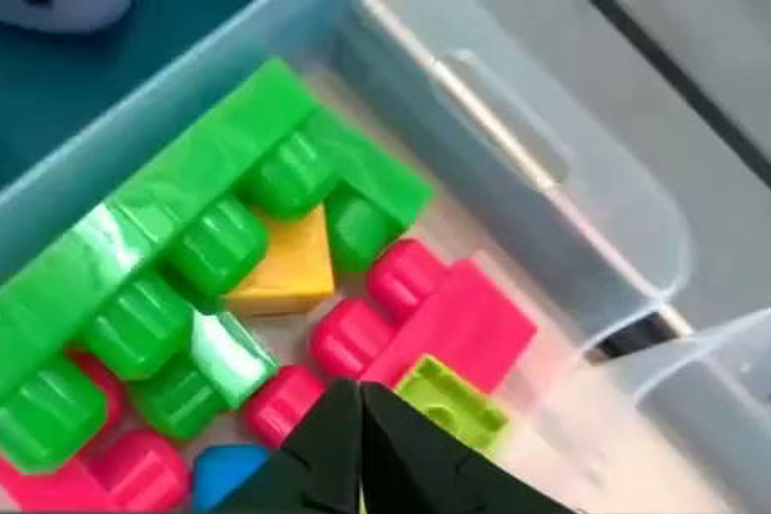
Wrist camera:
How far off are the gripper fingertips from the yellow brick @ <285, 285>?
[A] 7.1 centimetres
[B] 13.4 centimetres
[A]
